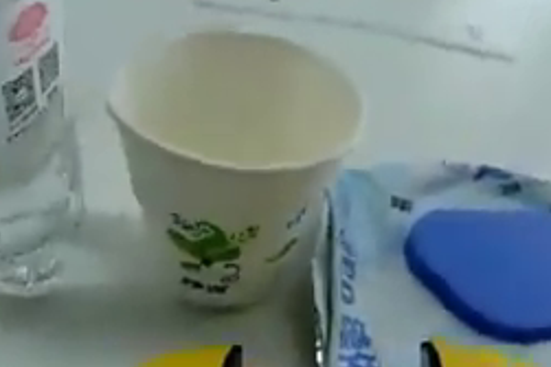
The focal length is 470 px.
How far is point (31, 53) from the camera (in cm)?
9.8
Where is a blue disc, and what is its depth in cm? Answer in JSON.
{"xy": [512, 271], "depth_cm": 19.6}
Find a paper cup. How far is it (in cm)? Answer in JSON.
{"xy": [238, 121], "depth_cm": 16.3}
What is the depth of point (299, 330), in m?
0.166
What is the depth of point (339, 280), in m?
0.163
